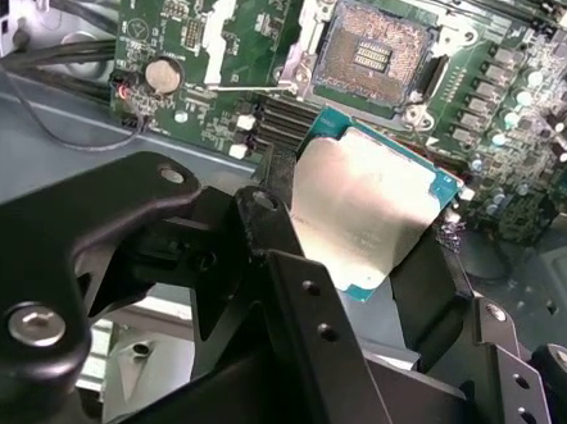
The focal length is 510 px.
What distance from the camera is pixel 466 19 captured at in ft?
0.911

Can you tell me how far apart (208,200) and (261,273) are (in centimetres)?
3.1

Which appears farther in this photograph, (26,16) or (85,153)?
(26,16)

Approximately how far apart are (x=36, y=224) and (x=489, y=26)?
10.74 inches

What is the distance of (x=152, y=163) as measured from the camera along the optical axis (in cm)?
10.7

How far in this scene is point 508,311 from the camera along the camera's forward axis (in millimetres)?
293

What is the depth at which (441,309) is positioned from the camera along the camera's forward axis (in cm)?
12.2

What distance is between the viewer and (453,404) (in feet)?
0.274

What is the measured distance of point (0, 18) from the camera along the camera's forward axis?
0.300 meters

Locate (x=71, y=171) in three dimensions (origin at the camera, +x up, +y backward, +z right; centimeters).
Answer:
(2.2, -28.1, -11.3)

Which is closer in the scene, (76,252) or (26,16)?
(76,252)

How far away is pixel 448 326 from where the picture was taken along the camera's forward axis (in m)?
0.116

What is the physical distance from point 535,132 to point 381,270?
0.220 m

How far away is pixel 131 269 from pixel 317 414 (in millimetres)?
55

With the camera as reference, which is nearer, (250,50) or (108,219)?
(108,219)

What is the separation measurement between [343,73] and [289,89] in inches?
1.31

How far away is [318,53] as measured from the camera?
29.4 centimetres

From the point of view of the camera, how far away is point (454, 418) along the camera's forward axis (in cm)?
8.1

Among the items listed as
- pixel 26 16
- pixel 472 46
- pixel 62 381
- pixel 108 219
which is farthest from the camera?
pixel 26 16

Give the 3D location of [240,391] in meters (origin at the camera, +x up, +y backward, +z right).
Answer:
(-0.026, -0.071, -0.006)

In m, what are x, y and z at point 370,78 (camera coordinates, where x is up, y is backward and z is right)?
(0.078, -0.299, 0.051)

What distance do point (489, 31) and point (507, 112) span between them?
0.162ft

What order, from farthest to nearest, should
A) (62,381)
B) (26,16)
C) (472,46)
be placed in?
(26,16) → (472,46) → (62,381)
